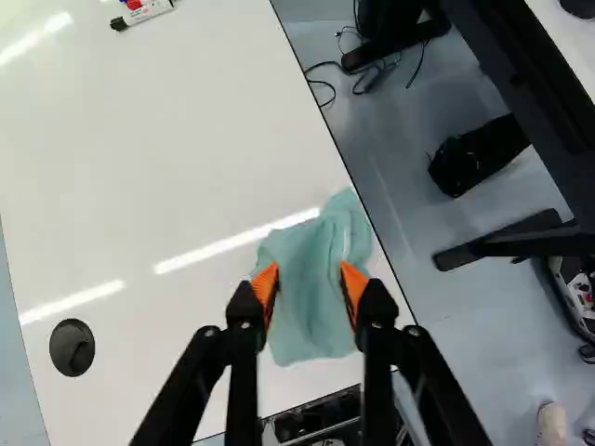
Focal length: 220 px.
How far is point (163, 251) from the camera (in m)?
0.340
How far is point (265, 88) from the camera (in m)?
0.354
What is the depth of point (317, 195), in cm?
32.9
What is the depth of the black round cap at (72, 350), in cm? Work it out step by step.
Actual span ≈ 8.9 cm
Endpoints: (72, 319), (72, 376)
Span in the image = 376 - 319 = 57 px
Distance from the camera = focal length × actual span / span in the image = 220 × 8.9 / 57 = 34.4 cm
